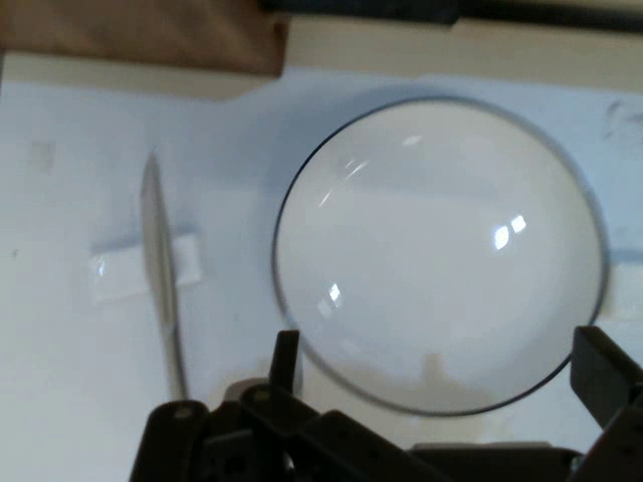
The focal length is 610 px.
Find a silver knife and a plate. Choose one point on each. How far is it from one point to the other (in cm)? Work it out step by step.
Silver knife: at (160, 260), depth ≈ 39.1 cm
Plate: at (442, 256), depth ≈ 36.7 cm
Gap in the image plane ≈ 17.7 cm
Depth gap = 39.1 − 36.7 = 2.4 cm
Straight-line distance = √(gap in the image plane² + depth gap²) = √(17.7² + 2.4²) = 17.9 cm
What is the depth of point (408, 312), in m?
0.366
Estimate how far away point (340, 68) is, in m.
0.388
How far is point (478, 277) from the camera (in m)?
0.362
